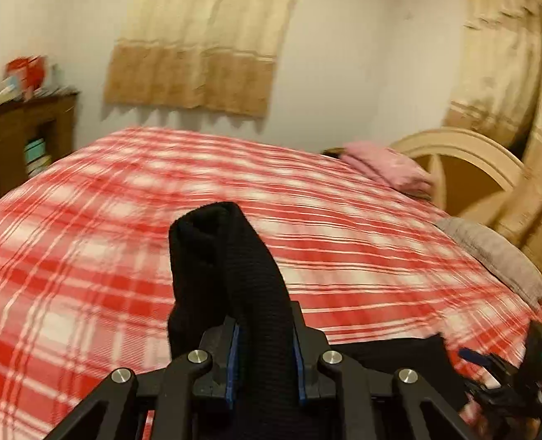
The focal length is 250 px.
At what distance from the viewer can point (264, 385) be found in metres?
0.073

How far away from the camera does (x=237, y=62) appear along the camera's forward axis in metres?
1.928

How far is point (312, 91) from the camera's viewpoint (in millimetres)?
2215

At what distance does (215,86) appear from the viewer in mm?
1996

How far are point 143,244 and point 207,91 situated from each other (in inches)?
79.74

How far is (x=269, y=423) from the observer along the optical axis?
6.3cm

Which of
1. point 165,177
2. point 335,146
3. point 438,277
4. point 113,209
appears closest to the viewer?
point 113,209

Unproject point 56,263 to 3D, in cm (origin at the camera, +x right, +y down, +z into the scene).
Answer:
(-31.8, 5.7, 27.5)

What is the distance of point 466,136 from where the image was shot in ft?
3.793

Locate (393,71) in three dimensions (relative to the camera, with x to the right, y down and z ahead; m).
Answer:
(1.155, -1.428, 1.910)

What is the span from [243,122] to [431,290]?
2168 mm

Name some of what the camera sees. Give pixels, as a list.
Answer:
- black pants [254,287]

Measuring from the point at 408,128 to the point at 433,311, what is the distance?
1791 mm

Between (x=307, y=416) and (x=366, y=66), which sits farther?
(x=366, y=66)

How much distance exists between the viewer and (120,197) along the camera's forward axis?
1.658 ft

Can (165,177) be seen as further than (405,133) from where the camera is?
No

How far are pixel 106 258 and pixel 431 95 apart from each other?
82.93 inches

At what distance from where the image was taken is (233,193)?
68.3 centimetres
